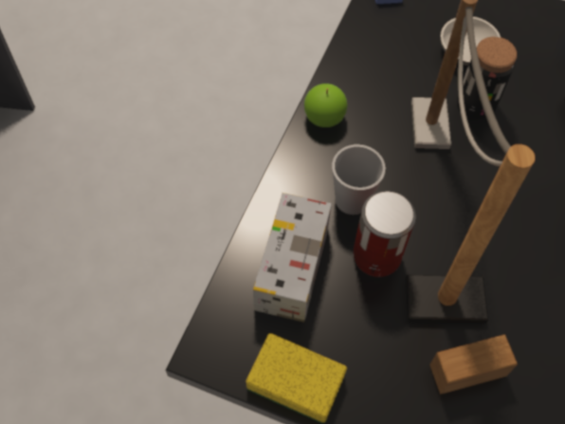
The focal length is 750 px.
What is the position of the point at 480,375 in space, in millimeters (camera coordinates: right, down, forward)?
(237, 195, 899)

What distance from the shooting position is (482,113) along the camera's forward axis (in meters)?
1.12

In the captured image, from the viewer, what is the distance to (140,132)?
193.1 cm

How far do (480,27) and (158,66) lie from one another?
106.1 centimetres

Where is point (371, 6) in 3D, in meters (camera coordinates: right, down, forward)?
(0.148, -0.344, 1.247)

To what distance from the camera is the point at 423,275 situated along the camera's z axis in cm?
99.5

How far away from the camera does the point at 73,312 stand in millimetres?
1694

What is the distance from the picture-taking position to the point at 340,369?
3.001 feet

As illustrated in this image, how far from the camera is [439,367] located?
91.2cm

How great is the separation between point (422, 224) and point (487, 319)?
162mm

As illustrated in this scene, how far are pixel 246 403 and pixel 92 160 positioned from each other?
1110 mm

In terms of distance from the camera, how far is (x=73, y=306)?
1701 mm

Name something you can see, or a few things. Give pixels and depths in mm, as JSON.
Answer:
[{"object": "box", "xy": [292, 257], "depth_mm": 945}, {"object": "can", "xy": [383, 233], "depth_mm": 904}, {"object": "sponge", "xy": [296, 377], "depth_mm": 909}]

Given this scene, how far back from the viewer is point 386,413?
3.022 feet
